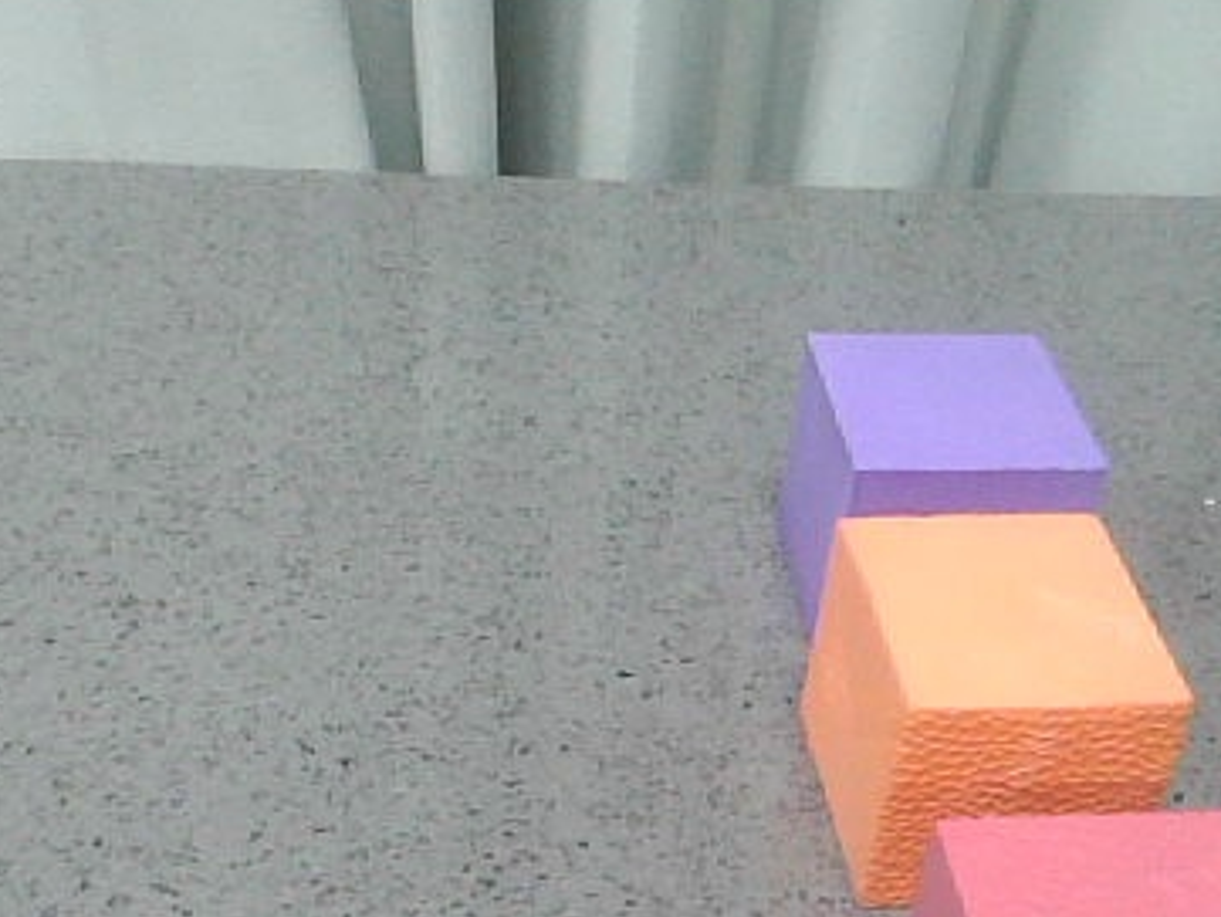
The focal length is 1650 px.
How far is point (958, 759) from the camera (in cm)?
32.7
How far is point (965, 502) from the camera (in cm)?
38.6
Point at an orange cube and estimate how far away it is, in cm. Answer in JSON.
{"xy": [989, 668], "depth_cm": 32.6}
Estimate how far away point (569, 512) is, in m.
0.456
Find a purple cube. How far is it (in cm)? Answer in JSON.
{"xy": [914, 421], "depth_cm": 39.3}
